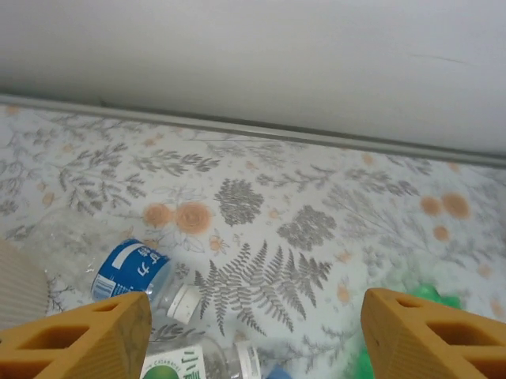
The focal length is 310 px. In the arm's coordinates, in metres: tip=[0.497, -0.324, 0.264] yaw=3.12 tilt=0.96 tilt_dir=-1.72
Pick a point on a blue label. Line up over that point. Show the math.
Blue label: pixel (132, 264)
Going straight down, the gripper lands at: (211, 344)
Error right in the image ≈ -0.075 m
Error up in the image ≈ 0.060 m
Image right, in the arm's axes = (cos(yaw), sin(yaw)) = (cos(3.12), sin(3.12)) = (-1.000, 0.022)
Image up, in the arm's axes = (-sin(yaw), cos(yaw)) = (-0.022, -1.000)
Move = error right × image right + error up × image up = -0.075 × (-1.000, 0.022) + 0.060 × (-0.022, -1.000) = (0.074, -0.062) m
Goal = tip + move = (0.497, -0.324) + (0.074, -0.062) = (0.571, -0.386) m
Distance to move = √(0.074² + (-0.062)²) = 0.097 m
Lined up already (within 0.02 m)? 0.097 ≥ 0.02, so no
